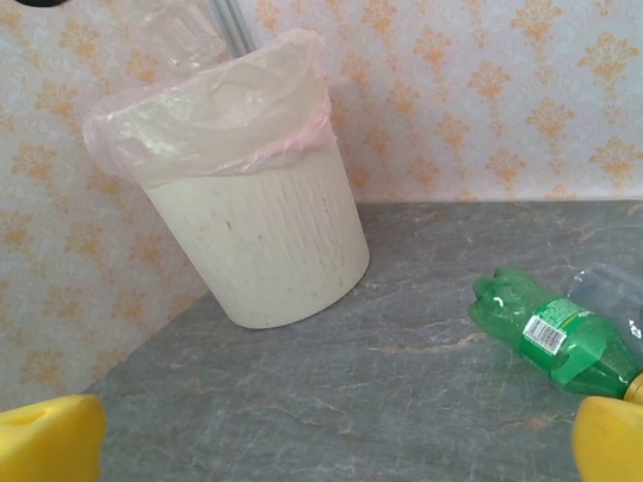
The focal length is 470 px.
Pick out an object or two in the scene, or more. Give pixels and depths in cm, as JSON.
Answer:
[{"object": "cream bin", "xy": [257, 236], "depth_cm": 51.8}, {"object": "pinkish translucent liner", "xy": [209, 111], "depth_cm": 44.6}]

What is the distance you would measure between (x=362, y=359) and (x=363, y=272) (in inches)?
6.36

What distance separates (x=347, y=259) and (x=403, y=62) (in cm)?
31.8

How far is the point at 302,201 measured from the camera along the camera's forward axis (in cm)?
52.0

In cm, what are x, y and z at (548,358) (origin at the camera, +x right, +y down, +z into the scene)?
(16.7, 8.7, 33.6)

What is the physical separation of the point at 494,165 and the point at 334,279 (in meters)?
0.306

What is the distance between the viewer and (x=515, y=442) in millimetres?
331

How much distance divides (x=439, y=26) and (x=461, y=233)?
28.1 centimetres

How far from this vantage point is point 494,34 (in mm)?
584

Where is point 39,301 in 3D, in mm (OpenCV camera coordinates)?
(-389, 83, 655)

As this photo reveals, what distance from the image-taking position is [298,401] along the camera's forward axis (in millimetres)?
453

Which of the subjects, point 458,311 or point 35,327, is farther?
point 35,327

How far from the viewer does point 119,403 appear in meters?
0.567

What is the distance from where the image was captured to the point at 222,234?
20.42 inches

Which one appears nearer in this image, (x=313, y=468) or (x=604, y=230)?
(x=313, y=468)

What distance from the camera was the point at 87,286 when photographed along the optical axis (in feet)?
2.290

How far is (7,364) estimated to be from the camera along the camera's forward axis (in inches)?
24.80

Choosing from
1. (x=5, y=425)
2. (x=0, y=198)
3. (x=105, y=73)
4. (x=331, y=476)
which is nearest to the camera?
(x=5, y=425)
